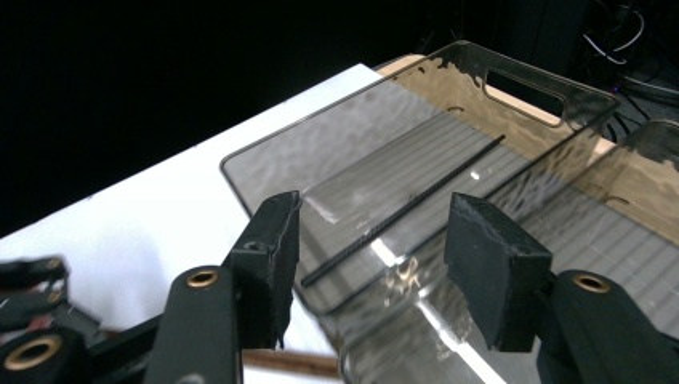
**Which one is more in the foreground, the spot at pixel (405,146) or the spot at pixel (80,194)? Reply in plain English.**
The spot at pixel (405,146) sits closer.

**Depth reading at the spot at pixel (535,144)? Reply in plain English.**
Close to 316 millimetres.

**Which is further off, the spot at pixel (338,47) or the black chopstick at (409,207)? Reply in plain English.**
It would be the spot at pixel (338,47).

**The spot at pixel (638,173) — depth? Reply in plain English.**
Close to 251 millimetres.

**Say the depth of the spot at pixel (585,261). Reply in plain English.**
Roughly 247 millimetres from the viewpoint.

